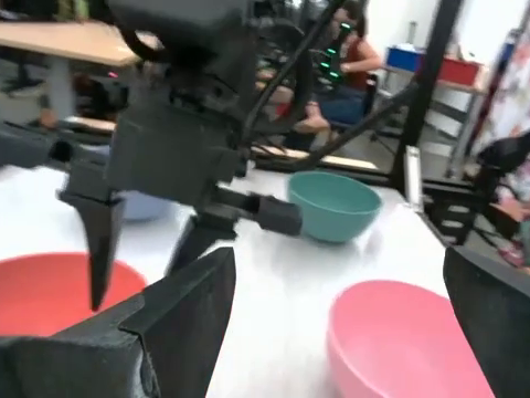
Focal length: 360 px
1. Suppose the picture is shown in a mirror. Does the red bowl near (20, 296) then appear on the right?
yes
2. If this photo were printed and then turned round through a half circle, which side would the pink bowl near (400, 354) be on, left or right?
left
